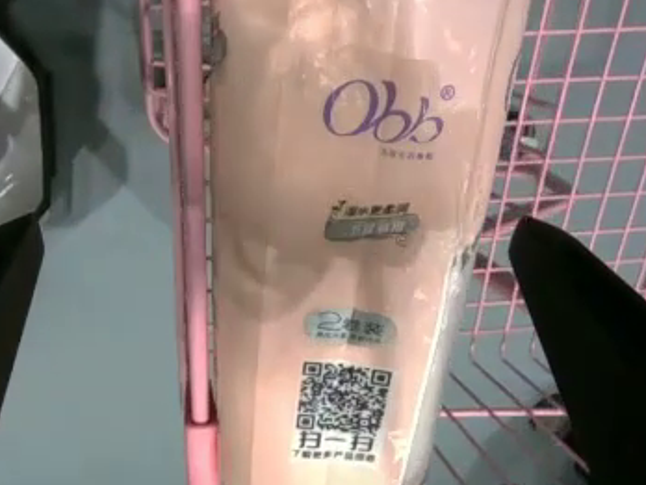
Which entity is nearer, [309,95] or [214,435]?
[309,95]

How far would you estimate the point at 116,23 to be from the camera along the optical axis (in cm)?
73.7

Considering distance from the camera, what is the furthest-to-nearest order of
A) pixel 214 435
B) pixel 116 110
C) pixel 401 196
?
pixel 116 110 → pixel 214 435 → pixel 401 196

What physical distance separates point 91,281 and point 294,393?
790 millimetres

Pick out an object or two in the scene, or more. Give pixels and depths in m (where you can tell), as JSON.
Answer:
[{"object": "beige paper-roll pack", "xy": [349, 261], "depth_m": 0.167}, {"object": "pink wire cart", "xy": [175, 205]}]

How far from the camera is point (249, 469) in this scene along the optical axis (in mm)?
205

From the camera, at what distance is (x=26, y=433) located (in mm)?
1033

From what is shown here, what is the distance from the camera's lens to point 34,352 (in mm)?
945

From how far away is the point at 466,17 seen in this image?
0.466 ft

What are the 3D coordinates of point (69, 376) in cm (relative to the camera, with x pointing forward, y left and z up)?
(98.3, 43.1, -22.9)

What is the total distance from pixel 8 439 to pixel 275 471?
1045 mm

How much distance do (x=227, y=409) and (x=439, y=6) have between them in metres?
0.14

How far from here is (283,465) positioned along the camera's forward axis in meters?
0.20

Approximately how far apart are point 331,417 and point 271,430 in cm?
2.0

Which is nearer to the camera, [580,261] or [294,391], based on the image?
[580,261]

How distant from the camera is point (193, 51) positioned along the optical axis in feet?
0.53

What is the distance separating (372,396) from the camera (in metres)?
0.19

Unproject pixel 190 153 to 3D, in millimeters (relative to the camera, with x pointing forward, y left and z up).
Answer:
(177, 39, 26)
